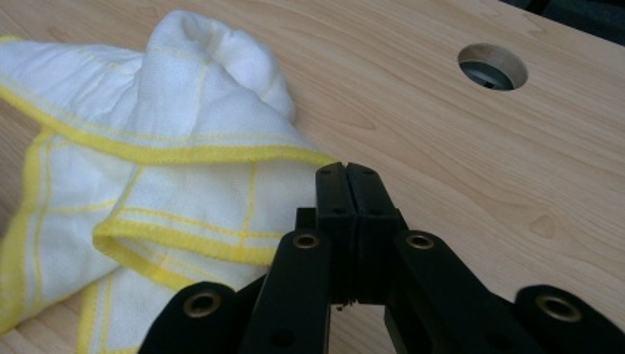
Compute the depth of the cloth at column 184, row 111 in camera coordinates. Report lengths in metres.

Around 0.113 metres.

Depth reading at the surface at column 193, row 27? Report lengths in metres.

0.152 metres from the camera.

From the camera's point of view, which is nearer: the surface at column 414, row 120 or the surface at column 367, row 208?

The surface at column 367, row 208 is the nearer one.

please estimate depth for the surface at column 34, row 53
Report lengths in metres.

That's 0.181 metres.

Please estimate how far the surface at column 112, row 112 lies from the cloth at column 184, row 111. Report lengths in metres.

Roughly 0.063 metres in a straight line.

Depth to the surface at column 603, row 252, please. Report lengths in metres.

It's roughly 0.163 metres from the lens.

